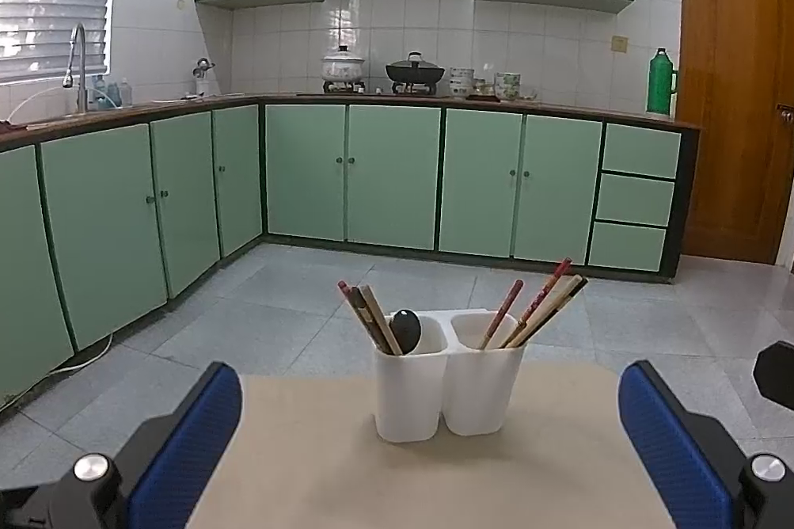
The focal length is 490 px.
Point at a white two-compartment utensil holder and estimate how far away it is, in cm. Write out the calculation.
Location: (456, 381)
Edges: (375, 378), (517, 372)
Size in pixels = sqrt((517 - 375)^2 + (378 - 372)^2) = 142 px
Real size: about 14.1 cm
Depth = focal length * real size / size in pixels = 490 * 14.1 / 142 = 48.7 cm
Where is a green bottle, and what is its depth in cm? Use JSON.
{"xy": [662, 81], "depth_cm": 206.7}
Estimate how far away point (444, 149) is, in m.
2.20
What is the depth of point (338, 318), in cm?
178.1
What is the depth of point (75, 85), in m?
1.55
